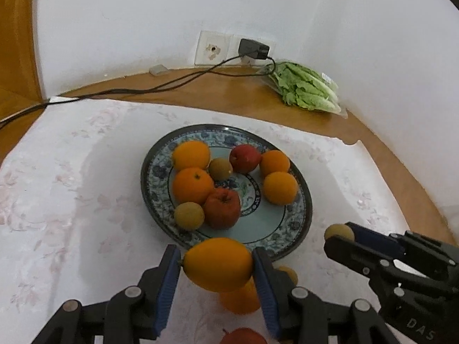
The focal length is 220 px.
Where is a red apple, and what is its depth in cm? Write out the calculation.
Location: (245, 158)
Endpoints: (237, 172), (251, 145)
Size in pixels = √((251 − 237)² + (172 − 145)²) = 30 px
Physical size ≈ 3.2 cm
Depth = focal length × physical size ÷ size in pixels = 220 × 3.2 ÷ 30 = 23.5 cm
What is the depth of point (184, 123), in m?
0.286
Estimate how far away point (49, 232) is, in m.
0.146
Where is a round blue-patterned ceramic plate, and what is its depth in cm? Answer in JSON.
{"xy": [278, 229], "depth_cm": 20.0}
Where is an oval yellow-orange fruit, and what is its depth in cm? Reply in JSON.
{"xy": [218, 264], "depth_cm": 10.5}
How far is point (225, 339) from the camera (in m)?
0.118
